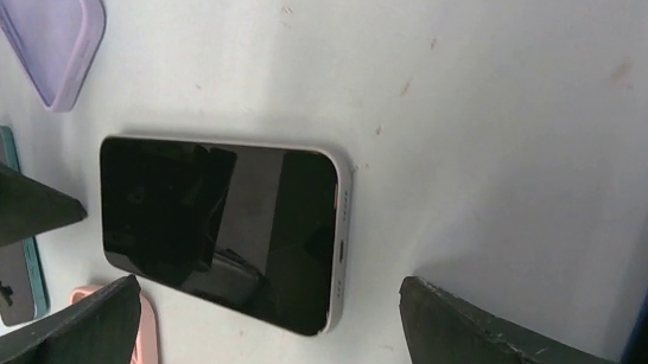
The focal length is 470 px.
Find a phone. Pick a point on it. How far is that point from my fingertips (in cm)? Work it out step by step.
Where the fingertips would meet: at (270, 285), depth ≈ 14.9 cm
Phone: at (239, 227), depth ≈ 18.9 cm
Forward = object depth − fingertip depth = 18.9 − 14.9 = 4.0 cm
Right of the fingertips ≈ -1.3 cm
Down from the fingertips ≈ -1.9 cm
Total distance = √(forward² + right² + down²) = √(4.0² + (-1.3)² + (-1.9)²) = 4.6 cm
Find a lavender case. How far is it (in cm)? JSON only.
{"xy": [46, 5], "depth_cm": 27.1}
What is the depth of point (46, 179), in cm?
31.0
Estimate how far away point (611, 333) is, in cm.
11.8
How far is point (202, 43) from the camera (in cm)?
20.1
